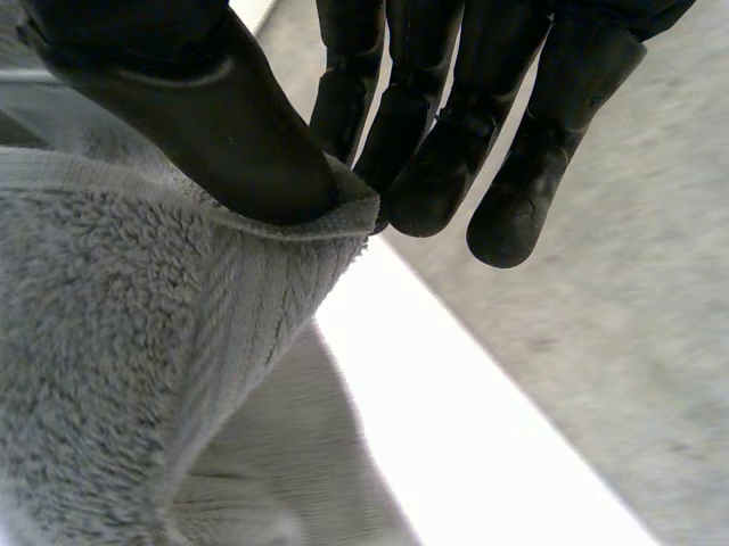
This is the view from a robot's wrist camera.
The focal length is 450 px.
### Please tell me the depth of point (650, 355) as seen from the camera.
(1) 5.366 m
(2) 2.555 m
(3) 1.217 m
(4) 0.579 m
(4) 0.579 m

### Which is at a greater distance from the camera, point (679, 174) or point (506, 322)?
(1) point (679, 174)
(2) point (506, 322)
(2) point (506, 322)

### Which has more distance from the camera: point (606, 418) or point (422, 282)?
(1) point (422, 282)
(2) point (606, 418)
(1) point (422, 282)

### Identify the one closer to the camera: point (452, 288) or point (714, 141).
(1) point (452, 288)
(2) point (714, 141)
(2) point (714, 141)

